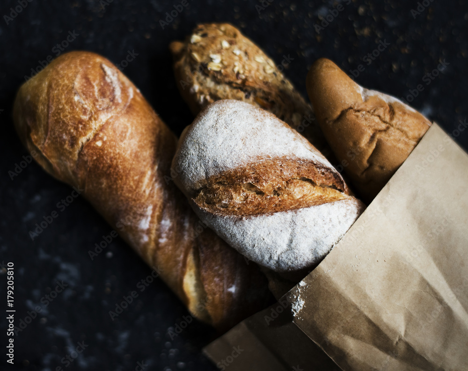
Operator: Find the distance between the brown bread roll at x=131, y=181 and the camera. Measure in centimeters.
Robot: Somewhere near 35 cm.
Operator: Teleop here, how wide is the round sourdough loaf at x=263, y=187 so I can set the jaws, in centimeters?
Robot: 9 cm, roughly.
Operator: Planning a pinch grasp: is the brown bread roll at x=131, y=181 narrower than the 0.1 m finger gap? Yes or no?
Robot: Yes
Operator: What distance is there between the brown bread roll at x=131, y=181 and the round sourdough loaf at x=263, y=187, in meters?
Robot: Looks like 0.11 m.
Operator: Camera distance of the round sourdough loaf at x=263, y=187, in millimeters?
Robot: 312 mm or so.
